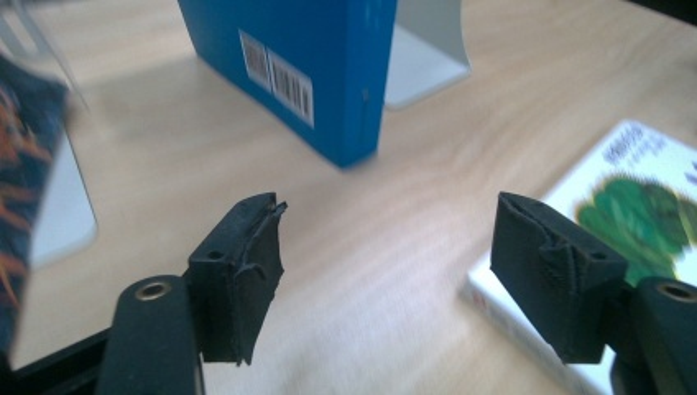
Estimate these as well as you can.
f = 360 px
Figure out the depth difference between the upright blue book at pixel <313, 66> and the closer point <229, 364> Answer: Approximately 3.1 cm.
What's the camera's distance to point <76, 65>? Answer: Approximately 25.8 cm.
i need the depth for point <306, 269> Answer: Approximately 16.6 cm.
